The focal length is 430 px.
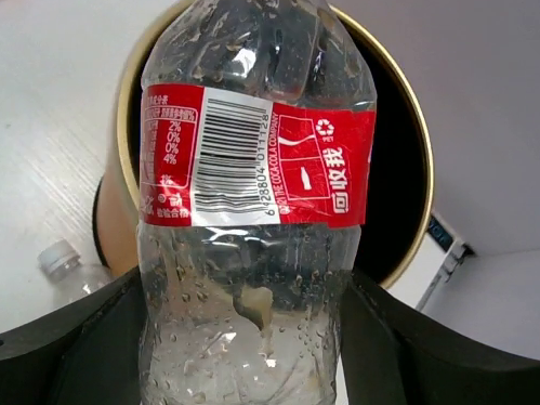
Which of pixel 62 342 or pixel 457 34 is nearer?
pixel 62 342

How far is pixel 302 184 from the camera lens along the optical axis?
0.382 ft

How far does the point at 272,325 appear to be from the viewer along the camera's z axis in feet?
0.373

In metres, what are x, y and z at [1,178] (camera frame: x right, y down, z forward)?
(-0.275, -0.025, 0.430)

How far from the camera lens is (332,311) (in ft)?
0.407

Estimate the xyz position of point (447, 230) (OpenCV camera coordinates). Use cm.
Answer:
(28.1, 4.4, 67.0)

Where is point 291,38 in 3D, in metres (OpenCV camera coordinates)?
(0.006, -0.047, 0.123)

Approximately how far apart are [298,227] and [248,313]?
27mm

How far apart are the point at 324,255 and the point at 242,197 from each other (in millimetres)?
29

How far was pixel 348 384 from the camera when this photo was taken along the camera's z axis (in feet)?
0.395

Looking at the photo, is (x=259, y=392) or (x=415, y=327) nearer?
(x=415, y=327)

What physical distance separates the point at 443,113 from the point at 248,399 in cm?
51.7

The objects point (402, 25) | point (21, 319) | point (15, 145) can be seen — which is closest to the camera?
point (21, 319)

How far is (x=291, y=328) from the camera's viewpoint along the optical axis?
116mm

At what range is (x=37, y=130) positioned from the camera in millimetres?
454

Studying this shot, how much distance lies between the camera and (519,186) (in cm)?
54.5

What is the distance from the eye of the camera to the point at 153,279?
117 mm

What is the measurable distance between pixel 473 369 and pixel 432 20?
500 mm

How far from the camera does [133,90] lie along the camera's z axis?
0.235 meters

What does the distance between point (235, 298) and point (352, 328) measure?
34mm

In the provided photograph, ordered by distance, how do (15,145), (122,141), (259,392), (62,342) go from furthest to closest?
(15,145) → (122,141) → (259,392) → (62,342)

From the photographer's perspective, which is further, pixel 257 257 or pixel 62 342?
pixel 257 257

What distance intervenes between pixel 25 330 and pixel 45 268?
0.390m
